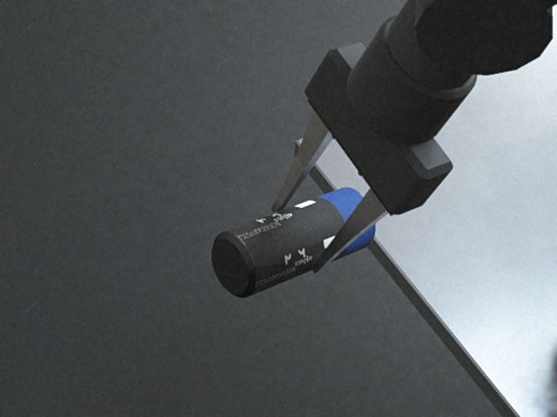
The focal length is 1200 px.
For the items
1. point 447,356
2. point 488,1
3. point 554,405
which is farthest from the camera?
point 447,356

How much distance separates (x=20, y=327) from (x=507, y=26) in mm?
1344

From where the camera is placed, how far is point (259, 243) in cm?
90.3

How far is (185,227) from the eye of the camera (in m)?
2.002

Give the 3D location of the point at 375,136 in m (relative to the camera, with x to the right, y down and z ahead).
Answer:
(0.066, -0.049, 0.822)

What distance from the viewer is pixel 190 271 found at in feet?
6.421

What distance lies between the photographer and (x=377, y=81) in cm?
77.6

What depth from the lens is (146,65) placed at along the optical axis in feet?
7.160

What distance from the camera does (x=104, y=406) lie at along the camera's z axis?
1.829 metres

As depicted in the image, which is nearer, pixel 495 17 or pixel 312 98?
pixel 495 17

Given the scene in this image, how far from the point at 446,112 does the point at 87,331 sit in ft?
3.978

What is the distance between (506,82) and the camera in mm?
1257

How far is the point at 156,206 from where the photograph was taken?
2.022 m

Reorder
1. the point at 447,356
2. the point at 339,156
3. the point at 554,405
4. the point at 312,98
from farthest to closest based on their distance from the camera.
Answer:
the point at 447,356, the point at 339,156, the point at 554,405, the point at 312,98

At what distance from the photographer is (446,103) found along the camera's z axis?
773 millimetres

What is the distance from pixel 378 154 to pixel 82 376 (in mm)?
1134

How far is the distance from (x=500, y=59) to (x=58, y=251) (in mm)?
1348

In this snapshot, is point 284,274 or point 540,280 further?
point 540,280

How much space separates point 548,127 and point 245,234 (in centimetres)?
45.1

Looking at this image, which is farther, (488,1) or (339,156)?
(339,156)

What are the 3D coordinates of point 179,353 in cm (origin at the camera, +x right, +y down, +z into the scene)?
(-15.4, 22.6, 187.9)

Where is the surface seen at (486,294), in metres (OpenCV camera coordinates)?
(0.194, 0.080, 1.123)

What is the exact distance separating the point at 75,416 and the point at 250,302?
1.076 ft
